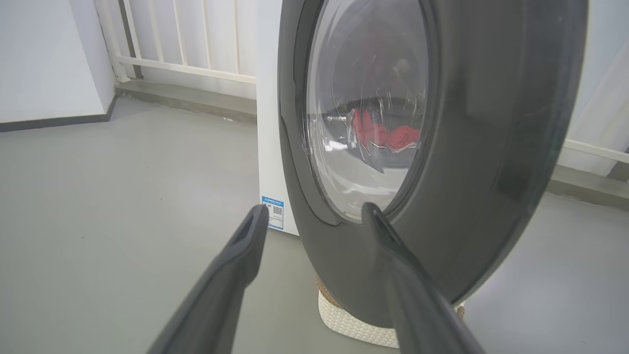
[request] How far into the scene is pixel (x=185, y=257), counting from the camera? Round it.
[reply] Depth: 63 centimeters.
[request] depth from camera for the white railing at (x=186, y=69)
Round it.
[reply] Depth: 128 centimeters.
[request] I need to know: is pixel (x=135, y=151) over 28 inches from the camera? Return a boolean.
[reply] True
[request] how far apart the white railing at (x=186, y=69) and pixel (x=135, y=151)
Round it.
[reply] Straight line: 54 centimeters.
